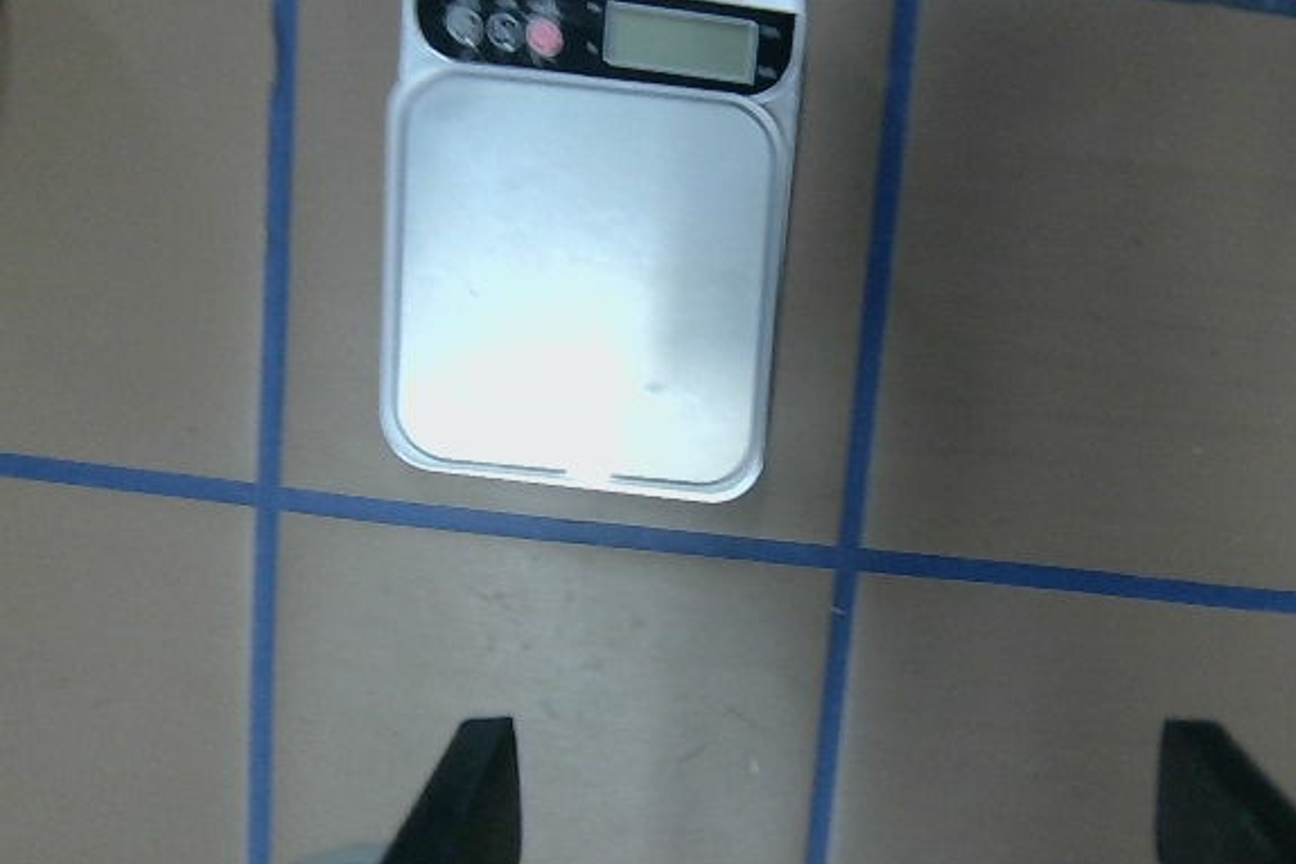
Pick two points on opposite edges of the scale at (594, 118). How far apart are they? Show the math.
Real size ≈ 14.2 cm
Edge pixels: (388, 187), (783, 228)
Size in pixels = sqrt((783 - 388)^2 + (228 - 187)^2) = 397 px
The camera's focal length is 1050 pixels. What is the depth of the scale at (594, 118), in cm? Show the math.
Depth = focal length * real size / size in pixels = 1050 * 14.2 / 397 = 37.6 cm
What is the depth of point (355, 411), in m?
0.418
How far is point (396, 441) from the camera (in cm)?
38.7
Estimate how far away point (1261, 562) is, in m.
0.441
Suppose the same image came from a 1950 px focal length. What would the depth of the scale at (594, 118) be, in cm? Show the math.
Depth = focal length * real size / size in pixels = 1950 * 14.2 / 397 = 69.7 cm
